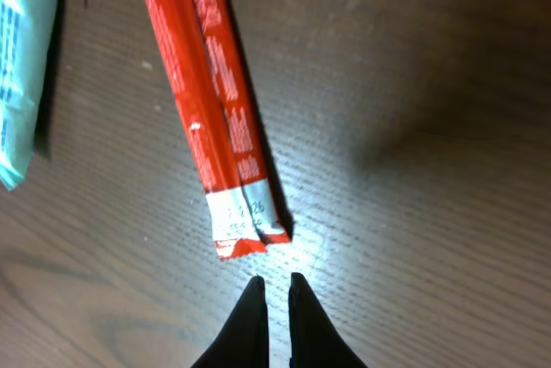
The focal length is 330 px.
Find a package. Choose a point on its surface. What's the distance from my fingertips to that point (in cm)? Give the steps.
Where the fingertips would meet: pixel (269, 304), depth ≈ 9.5 cm
Package: pixel (217, 118), depth ≈ 12.4 cm
Forward = object depth − fingertip depth = 12.4 − 9.5 = 2.9 cm
Right of the fingertips ≈ -1.9 cm
Down from the fingertips ≈ -5.9 cm
Straight-line distance = √(forward² + right² + down²) = √(2.9² + (-1.9)² + (-5.9)²) = 6.8 cm
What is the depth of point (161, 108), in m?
0.14
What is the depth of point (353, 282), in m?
0.14
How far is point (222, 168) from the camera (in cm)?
12.7
